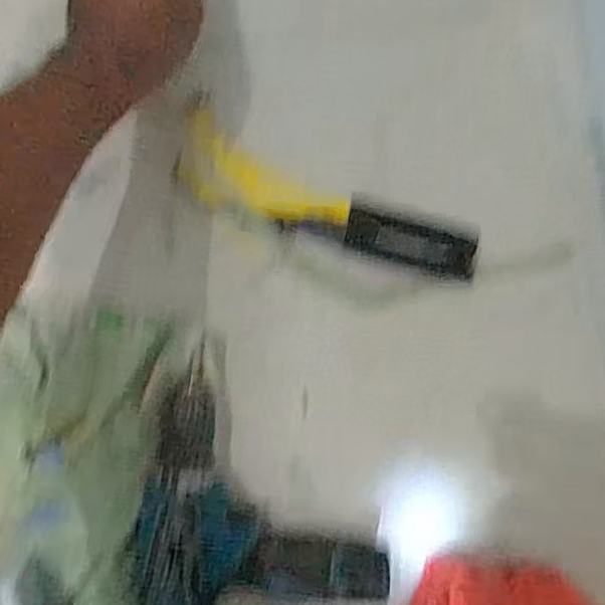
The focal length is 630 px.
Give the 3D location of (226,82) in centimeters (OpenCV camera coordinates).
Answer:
(-5.8, -16.7, 47.7)

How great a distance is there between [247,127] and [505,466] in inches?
14.00

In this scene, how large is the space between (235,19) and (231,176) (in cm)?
12.3

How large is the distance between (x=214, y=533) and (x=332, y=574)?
95mm

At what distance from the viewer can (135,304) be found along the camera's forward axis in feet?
1.608

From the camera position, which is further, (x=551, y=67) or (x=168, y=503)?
(x=551, y=67)

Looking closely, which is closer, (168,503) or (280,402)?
(168,503)

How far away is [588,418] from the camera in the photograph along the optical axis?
1.785 ft

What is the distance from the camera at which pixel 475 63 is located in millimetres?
528

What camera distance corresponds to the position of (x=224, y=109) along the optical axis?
1.555ft

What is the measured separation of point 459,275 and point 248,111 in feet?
0.698

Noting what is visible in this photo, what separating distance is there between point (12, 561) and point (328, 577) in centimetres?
23.6

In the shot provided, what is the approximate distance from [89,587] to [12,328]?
205 millimetres

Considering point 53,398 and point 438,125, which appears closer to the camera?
point 53,398

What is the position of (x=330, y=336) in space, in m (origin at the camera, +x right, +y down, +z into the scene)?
(0.022, 0.027, 0.510)

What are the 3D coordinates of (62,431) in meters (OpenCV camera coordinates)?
(-0.176, 0.095, 0.461)

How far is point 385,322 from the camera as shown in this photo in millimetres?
518

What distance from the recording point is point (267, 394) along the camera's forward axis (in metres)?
0.505

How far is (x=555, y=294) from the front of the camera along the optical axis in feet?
1.755

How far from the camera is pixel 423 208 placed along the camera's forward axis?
50.2 cm

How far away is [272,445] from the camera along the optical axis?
50.6 centimetres
